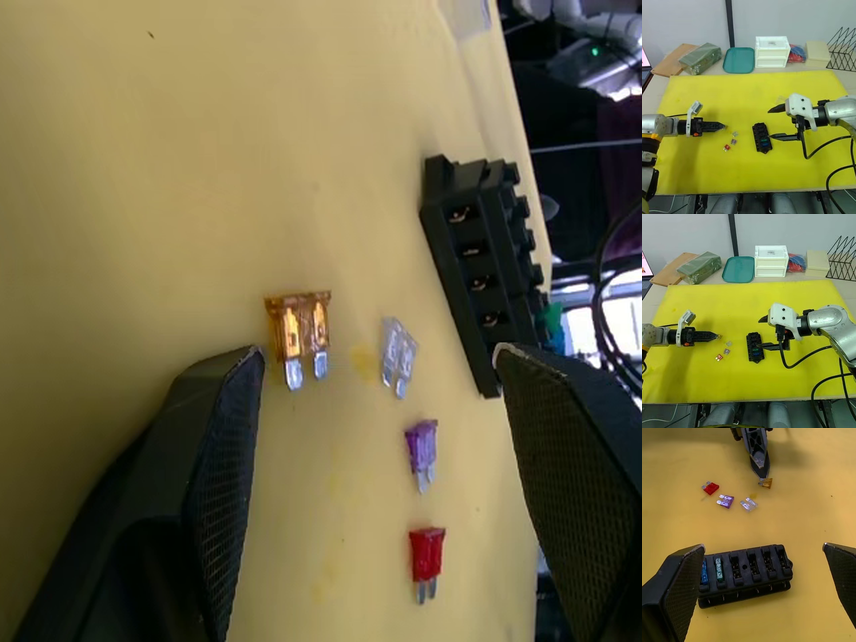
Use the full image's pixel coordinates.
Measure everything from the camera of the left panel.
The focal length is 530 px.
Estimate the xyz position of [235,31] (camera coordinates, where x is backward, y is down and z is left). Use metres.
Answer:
(-0.103, -0.057, 0.017)

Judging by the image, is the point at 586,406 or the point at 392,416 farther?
the point at 392,416

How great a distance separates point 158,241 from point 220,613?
0.053m

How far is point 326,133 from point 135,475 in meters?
0.100

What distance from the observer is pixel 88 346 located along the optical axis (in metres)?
0.071

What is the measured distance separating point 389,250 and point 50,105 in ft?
0.358

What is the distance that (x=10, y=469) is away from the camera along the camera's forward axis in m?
0.062

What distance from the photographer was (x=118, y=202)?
0.075 m

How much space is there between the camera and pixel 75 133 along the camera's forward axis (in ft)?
0.229

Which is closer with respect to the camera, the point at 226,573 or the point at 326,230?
the point at 226,573

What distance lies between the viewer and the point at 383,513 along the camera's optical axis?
0.134 m

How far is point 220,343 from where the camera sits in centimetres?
9.1

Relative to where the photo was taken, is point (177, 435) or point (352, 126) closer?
point (177, 435)

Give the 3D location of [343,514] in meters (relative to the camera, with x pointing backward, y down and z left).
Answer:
(-0.116, 0.043, -0.005)

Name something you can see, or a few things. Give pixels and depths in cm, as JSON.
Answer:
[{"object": "brown fuse", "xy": [300, 336], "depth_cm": 10.8}]

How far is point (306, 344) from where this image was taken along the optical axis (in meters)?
0.111

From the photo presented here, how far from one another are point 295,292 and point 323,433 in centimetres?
3.1

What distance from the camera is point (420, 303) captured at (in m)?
0.180
